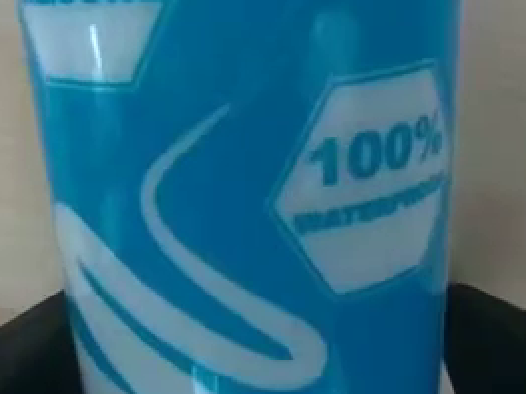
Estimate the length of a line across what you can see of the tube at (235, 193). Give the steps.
Actual size ≈ 4.7 cm
Endpoints: (52, 193), (451, 193)
Size in pixels = 451 - 52 = 399 px
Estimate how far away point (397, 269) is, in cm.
7.4
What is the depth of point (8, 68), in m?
0.099
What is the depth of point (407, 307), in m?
0.076
